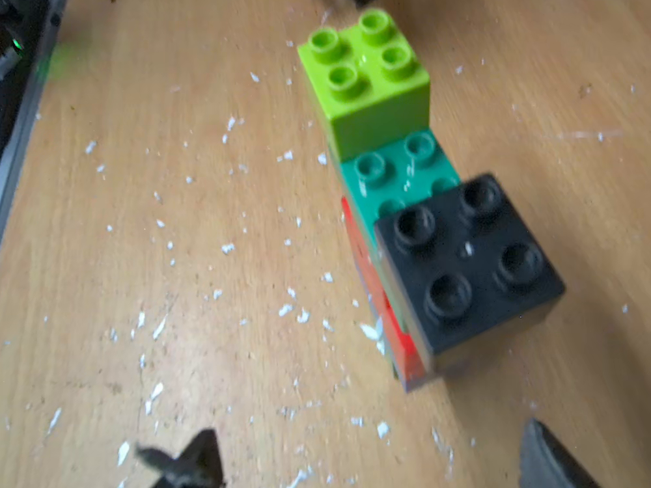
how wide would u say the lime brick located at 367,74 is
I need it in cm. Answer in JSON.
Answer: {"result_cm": 3.0}
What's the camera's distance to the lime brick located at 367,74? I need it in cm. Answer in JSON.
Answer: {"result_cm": 12.6}
